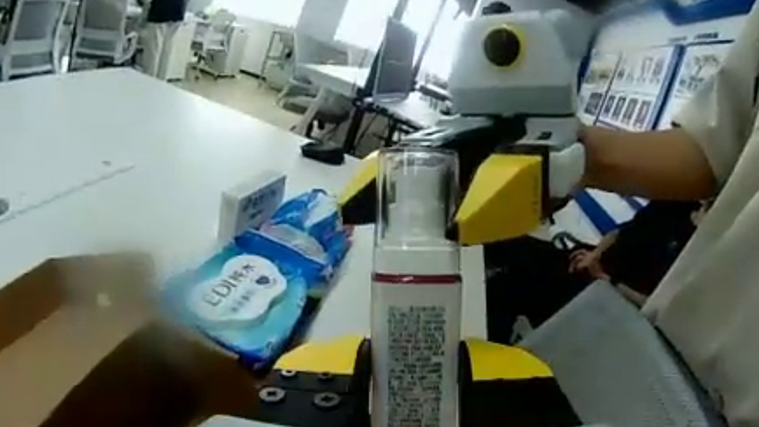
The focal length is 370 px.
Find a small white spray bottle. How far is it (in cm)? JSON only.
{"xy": [417, 280], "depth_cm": 10.8}
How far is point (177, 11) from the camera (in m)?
2.504
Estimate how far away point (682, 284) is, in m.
0.246
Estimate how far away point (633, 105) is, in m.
2.423
